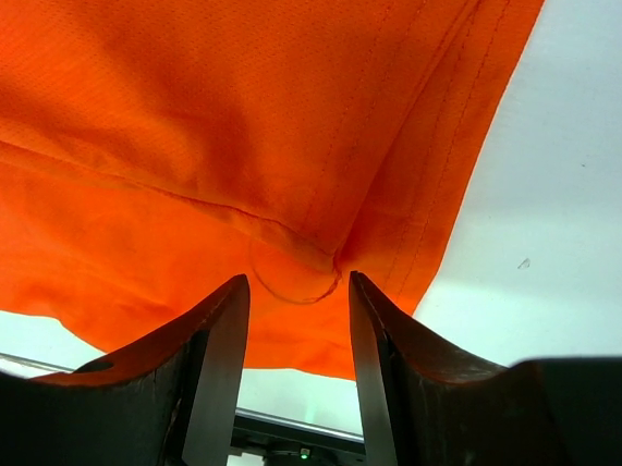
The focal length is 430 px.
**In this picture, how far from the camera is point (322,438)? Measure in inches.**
14.8in

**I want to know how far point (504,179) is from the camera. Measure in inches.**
5.8in

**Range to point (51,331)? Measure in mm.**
296mm

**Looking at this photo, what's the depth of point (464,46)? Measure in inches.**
4.5in

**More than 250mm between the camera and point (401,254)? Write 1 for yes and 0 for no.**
0

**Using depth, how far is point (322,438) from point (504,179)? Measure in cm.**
30.9cm

